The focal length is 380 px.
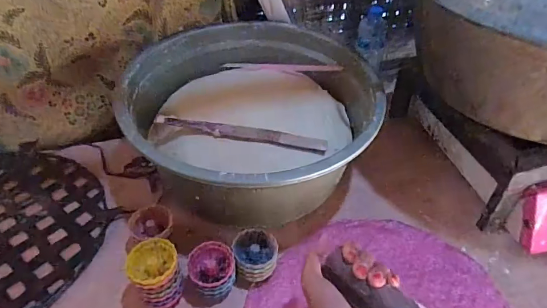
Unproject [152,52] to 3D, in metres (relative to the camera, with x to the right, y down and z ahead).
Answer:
(-0.219, -0.183, 0.682)

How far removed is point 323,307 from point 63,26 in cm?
61.1

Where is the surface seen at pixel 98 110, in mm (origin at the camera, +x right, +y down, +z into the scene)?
(-351, -87, 759)

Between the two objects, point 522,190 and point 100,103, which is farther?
point 100,103

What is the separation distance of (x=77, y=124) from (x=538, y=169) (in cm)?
78.9

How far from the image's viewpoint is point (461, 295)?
0.544 meters

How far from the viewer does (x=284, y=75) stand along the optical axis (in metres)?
0.705

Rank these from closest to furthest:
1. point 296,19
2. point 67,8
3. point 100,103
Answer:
point 67,8 → point 100,103 → point 296,19

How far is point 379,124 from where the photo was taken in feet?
1.789

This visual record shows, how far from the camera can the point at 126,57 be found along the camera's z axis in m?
0.722

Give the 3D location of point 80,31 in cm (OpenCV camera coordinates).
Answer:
(-33.8, -21.5, 66.0)

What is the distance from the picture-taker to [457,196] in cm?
65.4

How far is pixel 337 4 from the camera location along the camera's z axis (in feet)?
3.054

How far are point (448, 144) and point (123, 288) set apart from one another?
619 millimetres

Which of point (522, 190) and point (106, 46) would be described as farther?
point (106, 46)

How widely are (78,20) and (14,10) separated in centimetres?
9.7

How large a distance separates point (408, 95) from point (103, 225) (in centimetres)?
62.2

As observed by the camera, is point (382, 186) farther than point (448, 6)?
Yes

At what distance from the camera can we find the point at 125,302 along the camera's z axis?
52.1 centimetres

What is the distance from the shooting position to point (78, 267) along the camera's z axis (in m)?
0.561

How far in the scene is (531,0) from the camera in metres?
0.423

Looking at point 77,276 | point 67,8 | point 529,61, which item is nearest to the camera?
point 529,61

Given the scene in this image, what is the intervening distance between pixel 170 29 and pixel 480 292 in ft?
2.140
